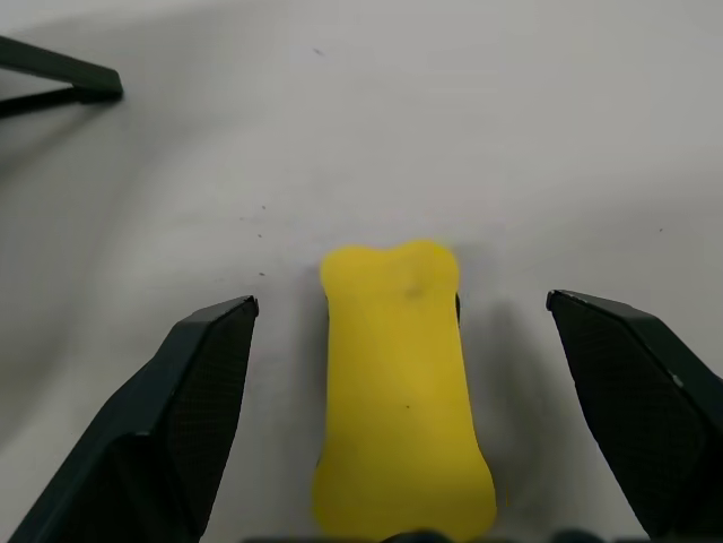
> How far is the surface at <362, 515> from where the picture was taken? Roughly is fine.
0.09 m
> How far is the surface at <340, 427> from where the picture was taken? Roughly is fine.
0.09 m
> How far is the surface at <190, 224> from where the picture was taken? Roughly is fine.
0.14 m
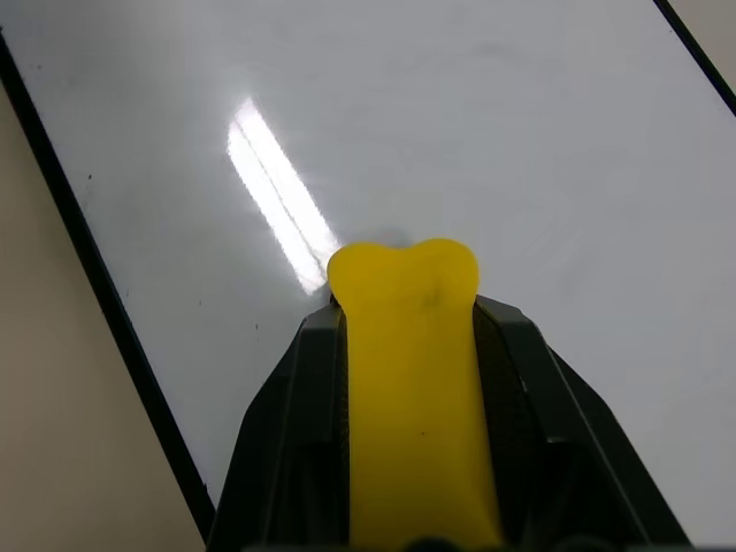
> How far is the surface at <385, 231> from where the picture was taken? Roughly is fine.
0.11 m
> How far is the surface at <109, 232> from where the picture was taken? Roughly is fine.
0.10 m
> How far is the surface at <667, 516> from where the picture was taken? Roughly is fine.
0.06 m
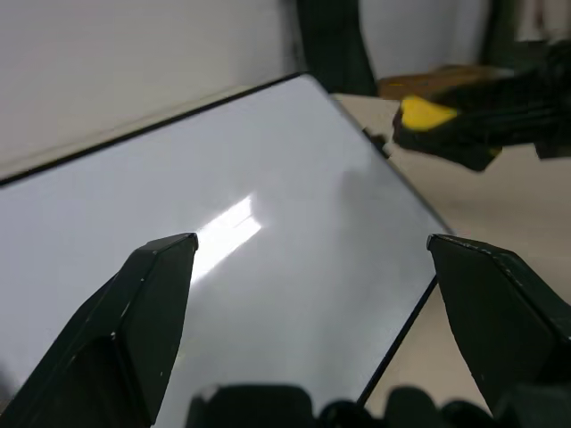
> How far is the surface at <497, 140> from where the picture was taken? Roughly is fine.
0.20 m
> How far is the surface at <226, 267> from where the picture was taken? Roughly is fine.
0.19 m
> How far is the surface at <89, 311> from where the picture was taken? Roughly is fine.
0.06 m
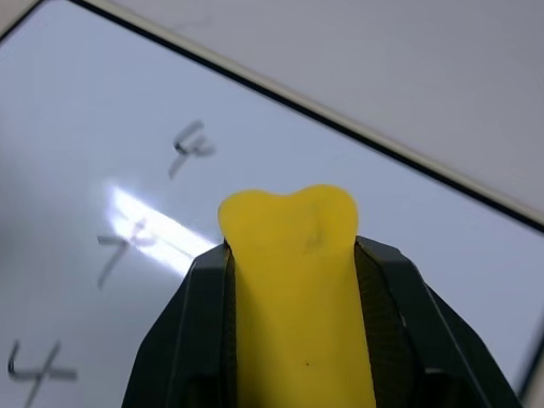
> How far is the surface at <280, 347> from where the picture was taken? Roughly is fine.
0.09 m
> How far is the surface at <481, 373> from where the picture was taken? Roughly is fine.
0.06 m
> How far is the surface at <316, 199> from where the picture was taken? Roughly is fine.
0.10 m
